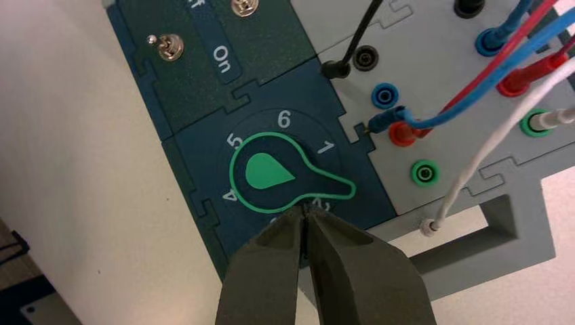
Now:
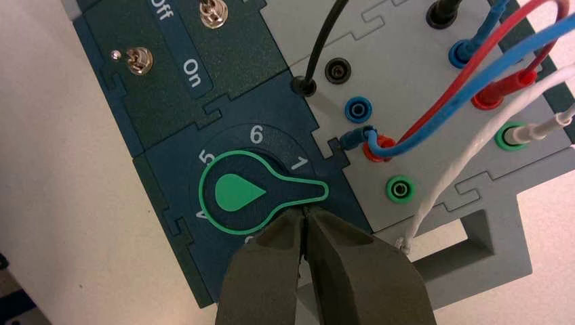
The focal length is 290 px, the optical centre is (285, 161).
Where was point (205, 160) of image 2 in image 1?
[233, 143]
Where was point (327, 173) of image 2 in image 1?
[353, 157]
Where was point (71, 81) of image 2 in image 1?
[94, 71]
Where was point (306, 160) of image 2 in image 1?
[332, 145]
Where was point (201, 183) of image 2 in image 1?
[232, 164]
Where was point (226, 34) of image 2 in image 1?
[256, 22]
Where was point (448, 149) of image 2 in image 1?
[473, 135]
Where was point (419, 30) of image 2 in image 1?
[447, 19]
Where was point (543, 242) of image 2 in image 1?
[561, 235]
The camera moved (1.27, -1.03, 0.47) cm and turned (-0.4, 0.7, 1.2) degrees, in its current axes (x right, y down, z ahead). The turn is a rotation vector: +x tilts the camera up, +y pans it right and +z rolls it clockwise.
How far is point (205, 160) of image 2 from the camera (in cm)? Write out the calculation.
Same point in image 1: (233, 143)
Lens distortion: small
Corrected for the turn = (233, 143) rotated by (0.4, -0.7, -1.2) degrees = (229, 142)
Disparity in x = 229 - 205 = 24 px
Pixels from centre = 229 - 285 = -56 px
Depth = (focal length × move right - pixels from centre × move ahead) / disparity = (290 × 1.27 - (-56) × 0.47) / 24 = (368.3 - (-26.32)) / 24 = 394.62 / 24 = 16.4 cm
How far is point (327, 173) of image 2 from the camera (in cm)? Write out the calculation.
Same point in image 1: (353, 157)
Lens distortion: small
Corrected for the turn = (353, 157) rotated by (0.4, -0.7, -1.2) degrees = (349, 154)
Disparity in x = 349 - 327 = 22 px
Pixels from centre = 349 - 285 = 64 px
Depth = (focal length × move right - pixels from centre × move ahead) / disparity = (290 × 1.27 - 64 × 0.47) / 22 = (368.3 - 30.08) / 22 = 338.22 / 22 = 15.4 cm
